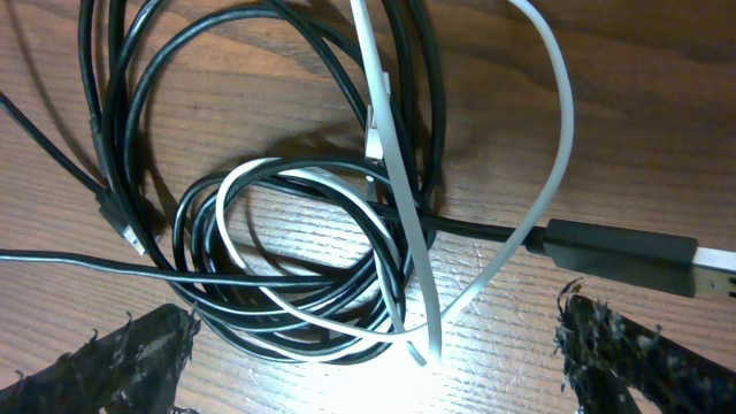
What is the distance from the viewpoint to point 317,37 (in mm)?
134

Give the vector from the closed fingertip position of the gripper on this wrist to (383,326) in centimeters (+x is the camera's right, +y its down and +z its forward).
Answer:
(0.8, 1.6, 6.2)

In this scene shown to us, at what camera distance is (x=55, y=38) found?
0.551 feet

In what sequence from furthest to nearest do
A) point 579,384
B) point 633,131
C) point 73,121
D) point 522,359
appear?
point 73,121 > point 522,359 > point 633,131 > point 579,384

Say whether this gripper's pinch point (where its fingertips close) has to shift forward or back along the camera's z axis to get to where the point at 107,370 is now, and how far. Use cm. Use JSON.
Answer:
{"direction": "back", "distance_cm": 2.4}

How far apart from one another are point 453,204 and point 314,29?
0.275 feet

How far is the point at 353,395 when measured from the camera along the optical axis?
0.17 meters

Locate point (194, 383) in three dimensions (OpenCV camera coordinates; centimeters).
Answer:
(-8.7, 9.2, 19.0)

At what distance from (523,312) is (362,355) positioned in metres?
0.07

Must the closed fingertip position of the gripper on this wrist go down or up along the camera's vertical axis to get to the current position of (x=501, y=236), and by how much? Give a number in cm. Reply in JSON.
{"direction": "up", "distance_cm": 2.5}

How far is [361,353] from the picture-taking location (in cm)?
16.0

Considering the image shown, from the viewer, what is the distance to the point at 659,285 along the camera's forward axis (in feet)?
0.27

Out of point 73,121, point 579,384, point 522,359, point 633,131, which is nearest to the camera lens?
point 579,384

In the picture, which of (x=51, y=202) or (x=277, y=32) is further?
(x=51, y=202)

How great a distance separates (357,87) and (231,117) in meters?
0.06

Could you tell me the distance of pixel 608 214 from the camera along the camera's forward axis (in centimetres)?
13.2

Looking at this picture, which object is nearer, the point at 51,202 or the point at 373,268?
the point at 373,268

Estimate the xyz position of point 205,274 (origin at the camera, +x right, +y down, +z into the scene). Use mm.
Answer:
(-65, 28, 152)

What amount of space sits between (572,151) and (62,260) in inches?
9.35

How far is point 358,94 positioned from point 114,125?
112 mm

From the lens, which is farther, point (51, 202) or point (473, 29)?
point (51, 202)

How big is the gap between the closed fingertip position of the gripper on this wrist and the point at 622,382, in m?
0.06

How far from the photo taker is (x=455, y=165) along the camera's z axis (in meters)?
0.14

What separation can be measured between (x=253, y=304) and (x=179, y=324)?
72 millimetres

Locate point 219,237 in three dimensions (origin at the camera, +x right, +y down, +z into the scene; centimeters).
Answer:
(-6.5, 1.4, 16.5)

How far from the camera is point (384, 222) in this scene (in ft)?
0.45

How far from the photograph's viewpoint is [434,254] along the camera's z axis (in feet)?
0.49
